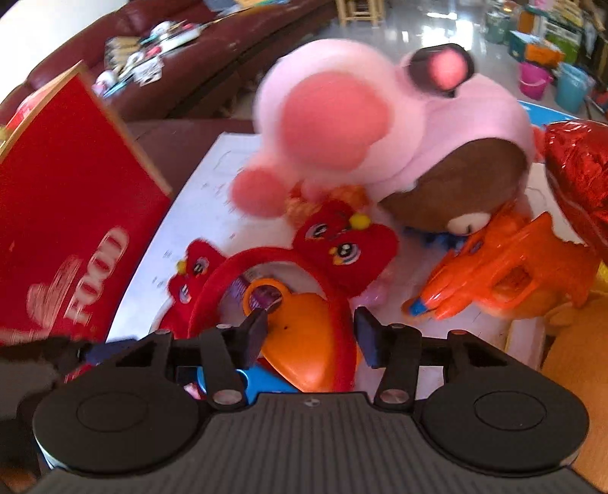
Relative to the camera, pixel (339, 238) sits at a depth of 17.4 centimetres.
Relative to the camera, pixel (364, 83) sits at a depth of 8.2 centimetres.
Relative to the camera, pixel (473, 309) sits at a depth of 20.1 centimetres.
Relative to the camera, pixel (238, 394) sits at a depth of 5.7 centimetres.
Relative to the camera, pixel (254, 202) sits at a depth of 15.6 centimetres.
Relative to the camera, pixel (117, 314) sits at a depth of 26.0 centimetres.
